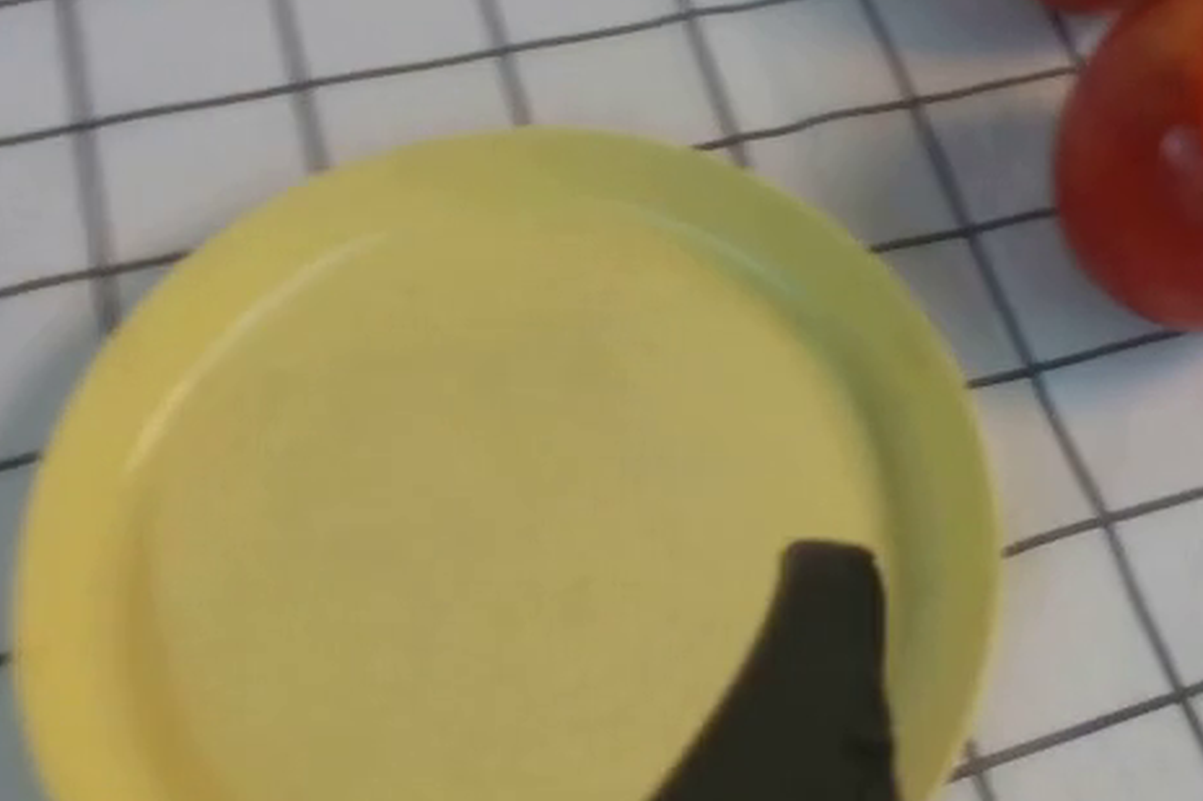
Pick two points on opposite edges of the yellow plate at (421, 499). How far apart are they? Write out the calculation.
True size ≈ 18.9 cm
Edges: (18, 669), (960, 389)
Size in pixels = √((960 − 18)² + (669 − 389)²) = 983 px
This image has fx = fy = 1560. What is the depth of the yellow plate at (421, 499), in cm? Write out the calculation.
Depth = focal length × true size ÷ size in pixels = 1560 × 18.9 ÷ 983 = 30.0 cm
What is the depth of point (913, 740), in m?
0.299
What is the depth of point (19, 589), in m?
0.289
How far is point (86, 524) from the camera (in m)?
0.305
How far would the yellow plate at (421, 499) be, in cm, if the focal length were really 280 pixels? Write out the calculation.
Depth = focal length × true size ÷ size in pixels = 280 × 18.9 ÷ 983 = 5.4 cm
